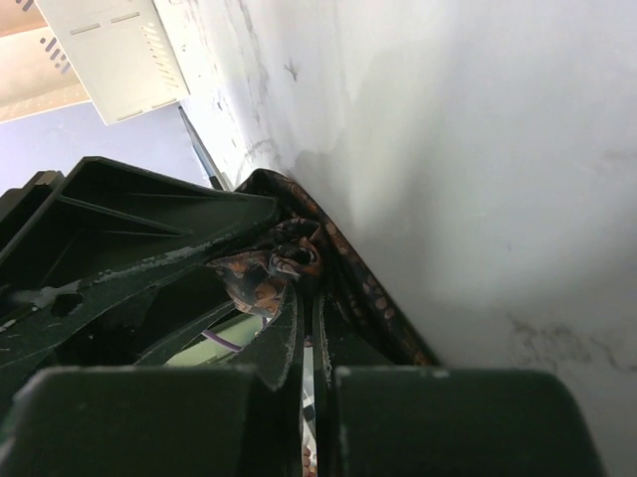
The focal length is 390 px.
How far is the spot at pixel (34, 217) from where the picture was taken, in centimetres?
That's 13.3 centimetres.
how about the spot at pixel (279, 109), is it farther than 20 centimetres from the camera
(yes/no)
No.
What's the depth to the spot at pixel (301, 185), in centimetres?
I'd estimate 15.1 centimetres.
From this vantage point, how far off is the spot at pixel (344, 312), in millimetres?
129 millimetres, roughly.
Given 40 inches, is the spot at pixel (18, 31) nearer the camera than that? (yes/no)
Yes.
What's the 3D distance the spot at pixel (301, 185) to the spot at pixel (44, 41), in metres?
Roughly 0.578 metres in a straight line.
